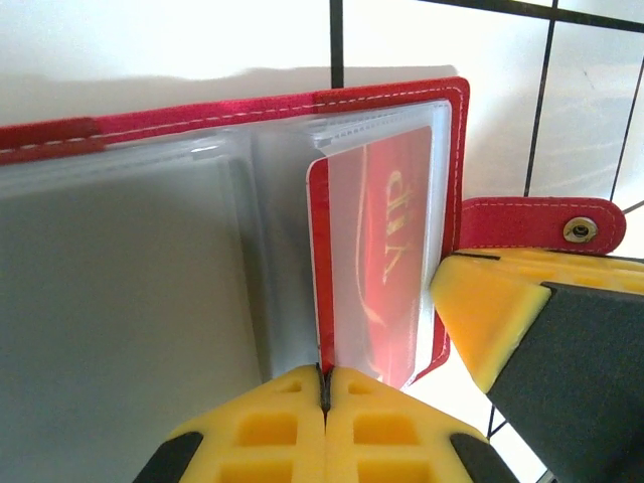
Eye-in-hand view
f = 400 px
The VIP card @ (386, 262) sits 10.2 centimetres from the camera.
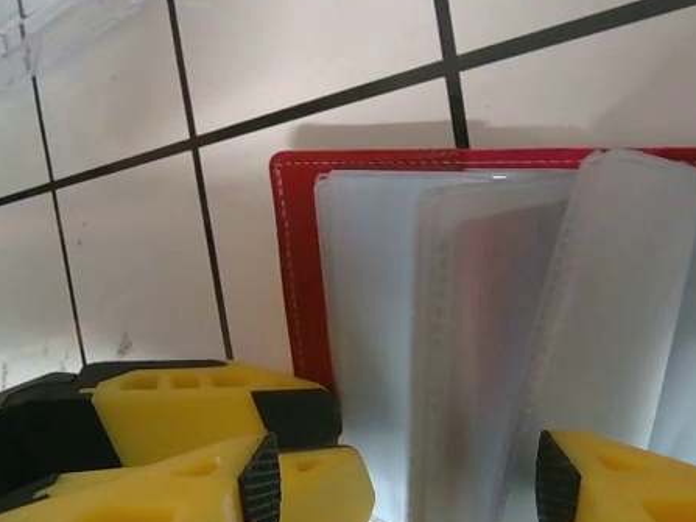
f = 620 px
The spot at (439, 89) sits 14.7 centimetres from the camera.
